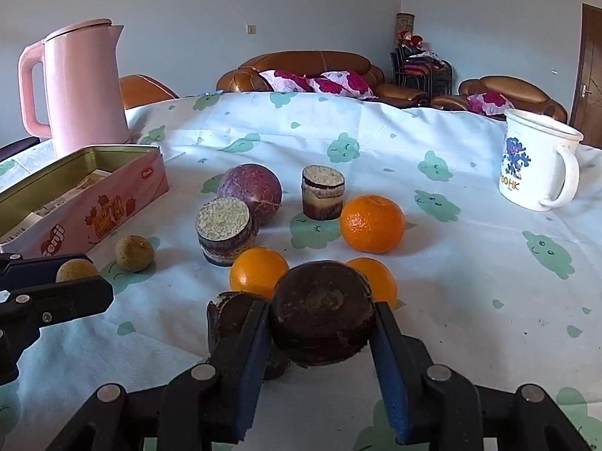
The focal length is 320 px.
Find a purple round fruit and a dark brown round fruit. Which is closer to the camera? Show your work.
Purple round fruit: at (254, 184), depth ≈ 23.6 cm
Dark brown round fruit: at (324, 312), depth ≈ 10.4 cm
Depths: 10.4 < 23.6
Answer: dark brown round fruit
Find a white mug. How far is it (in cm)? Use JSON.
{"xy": [540, 167], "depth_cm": 27.3}
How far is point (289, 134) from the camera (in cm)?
44.7
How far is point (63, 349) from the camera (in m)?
0.137
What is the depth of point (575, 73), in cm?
258.6
